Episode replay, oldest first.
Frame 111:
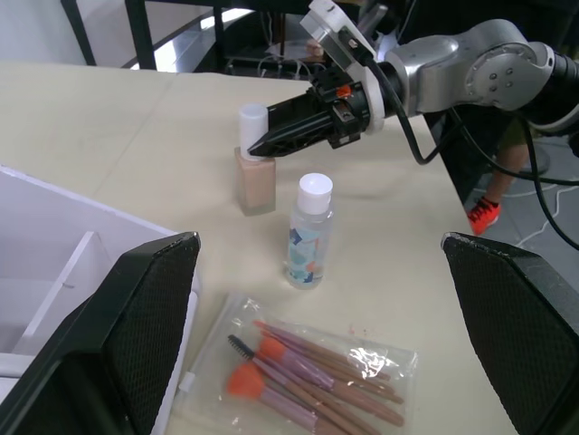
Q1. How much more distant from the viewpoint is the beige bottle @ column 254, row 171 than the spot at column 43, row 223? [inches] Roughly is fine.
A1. 4 in

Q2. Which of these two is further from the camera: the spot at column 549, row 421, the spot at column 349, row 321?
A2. The spot at column 349, row 321

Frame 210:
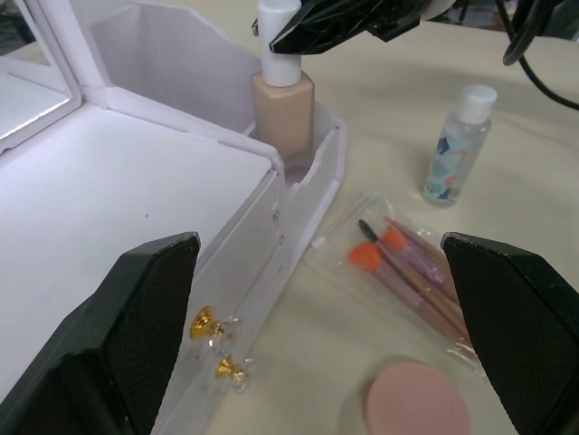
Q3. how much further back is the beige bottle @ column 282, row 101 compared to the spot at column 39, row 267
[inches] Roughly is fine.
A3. 4 in

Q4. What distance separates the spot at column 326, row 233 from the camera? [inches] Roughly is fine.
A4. 11 in

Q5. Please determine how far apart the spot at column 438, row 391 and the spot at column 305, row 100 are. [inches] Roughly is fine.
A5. 8 in

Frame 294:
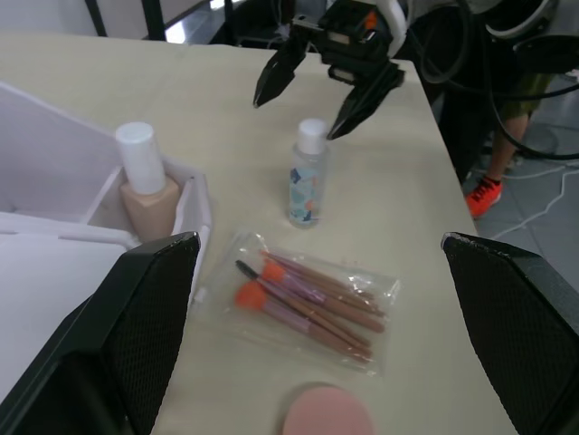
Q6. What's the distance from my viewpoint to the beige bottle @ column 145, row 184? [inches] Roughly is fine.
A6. 9 in

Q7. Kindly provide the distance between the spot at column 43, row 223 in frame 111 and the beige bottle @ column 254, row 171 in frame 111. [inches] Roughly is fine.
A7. 6 in

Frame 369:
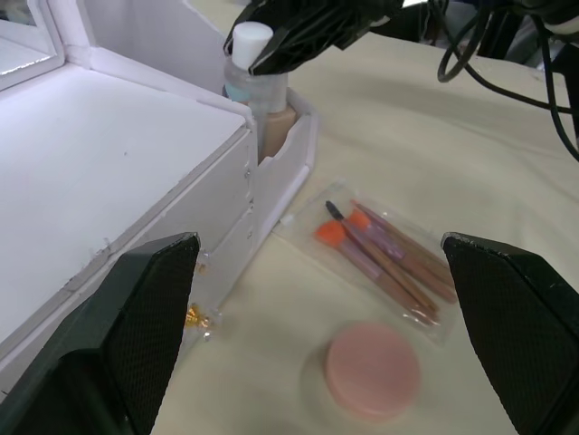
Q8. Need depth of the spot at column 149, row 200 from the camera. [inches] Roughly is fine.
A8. 5 in

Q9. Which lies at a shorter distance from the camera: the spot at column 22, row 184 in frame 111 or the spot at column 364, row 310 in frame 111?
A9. The spot at column 22, row 184 in frame 111

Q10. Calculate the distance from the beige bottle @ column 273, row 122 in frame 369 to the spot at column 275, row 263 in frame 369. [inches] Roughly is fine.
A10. 4 in

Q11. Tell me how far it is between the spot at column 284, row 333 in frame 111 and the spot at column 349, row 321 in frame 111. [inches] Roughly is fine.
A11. 2 in

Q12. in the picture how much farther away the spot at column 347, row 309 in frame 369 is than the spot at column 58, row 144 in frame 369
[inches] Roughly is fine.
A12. 3 in

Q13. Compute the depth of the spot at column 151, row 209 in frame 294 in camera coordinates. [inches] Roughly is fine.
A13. 10 in

